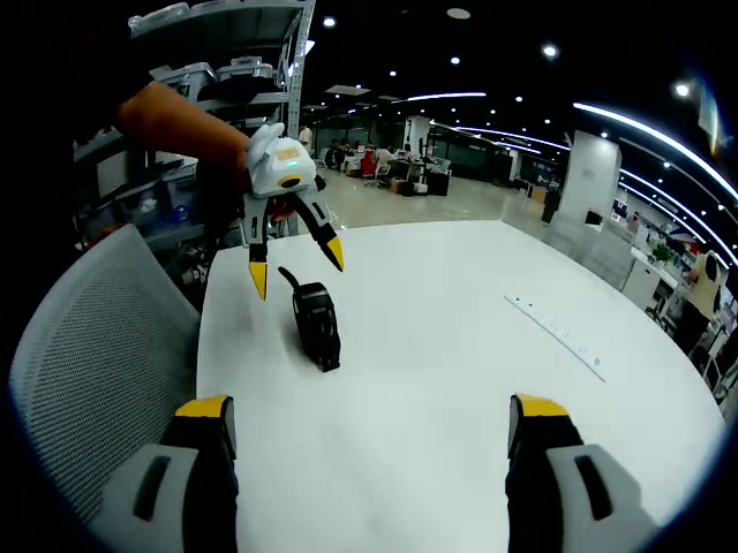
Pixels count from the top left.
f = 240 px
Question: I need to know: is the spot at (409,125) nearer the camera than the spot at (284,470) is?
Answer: No.

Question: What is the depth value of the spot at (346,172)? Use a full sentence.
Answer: In this image, the depth of the spot at (346,172) is roughly 18.6 feet.

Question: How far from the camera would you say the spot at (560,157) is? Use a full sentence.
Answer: The depth of the spot at (560,157) is 12.7 feet.

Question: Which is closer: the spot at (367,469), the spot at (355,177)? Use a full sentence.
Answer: Of the spot at (367,469) and the spot at (355,177), nearest the camera position is the spot at (367,469).

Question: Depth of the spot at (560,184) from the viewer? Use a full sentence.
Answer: The spot at (560,184) appears at a camera distance of 12.9 feet.

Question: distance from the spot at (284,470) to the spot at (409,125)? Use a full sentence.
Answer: Measured point to point, the spot at (284,470) and the spot at (409,125) are 22.3 feet apart.

